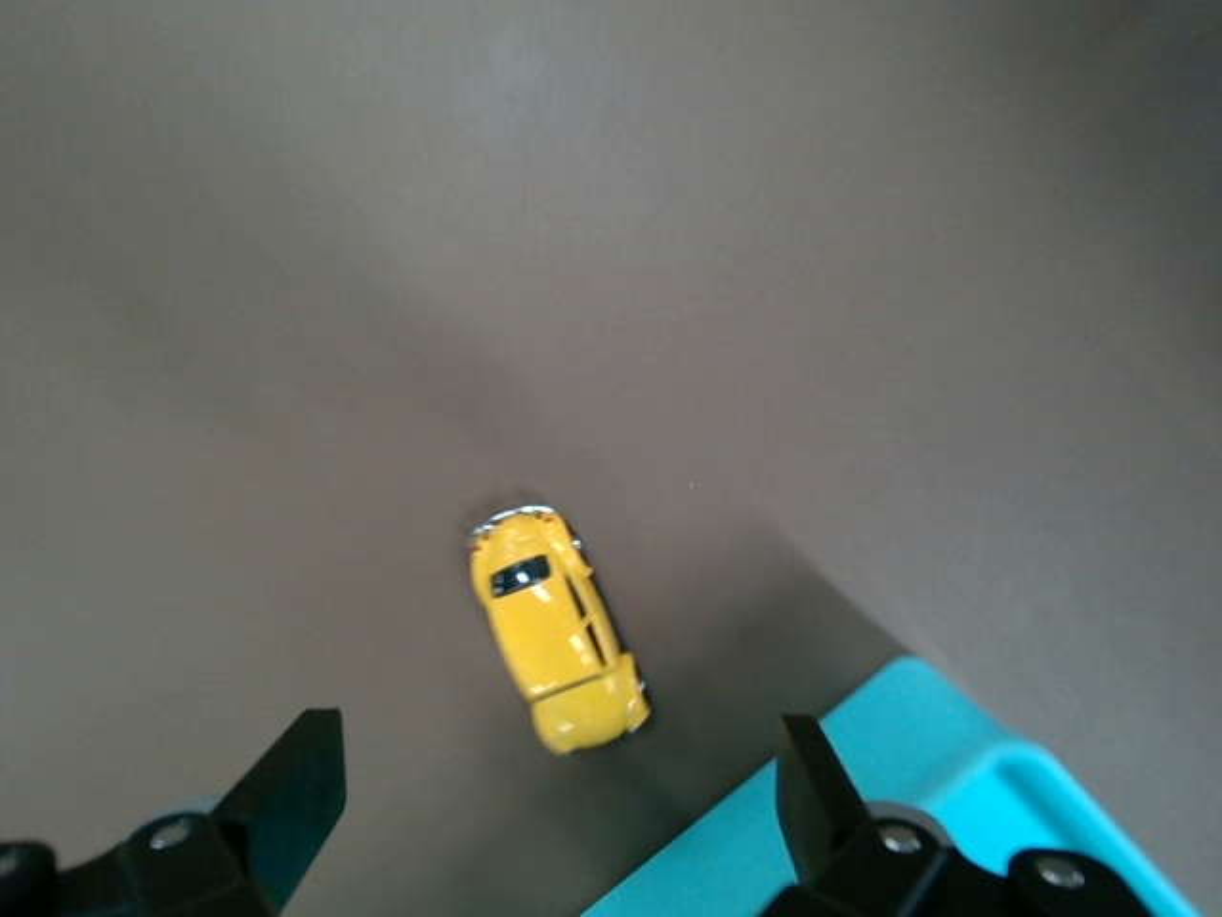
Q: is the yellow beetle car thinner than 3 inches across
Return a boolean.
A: True
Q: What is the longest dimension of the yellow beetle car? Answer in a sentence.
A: Measured along its longest side, the yellow beetle car is about 4.2 inches.
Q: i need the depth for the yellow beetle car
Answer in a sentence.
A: The camera is separated from the yellow beetle car by 11.8 inches.
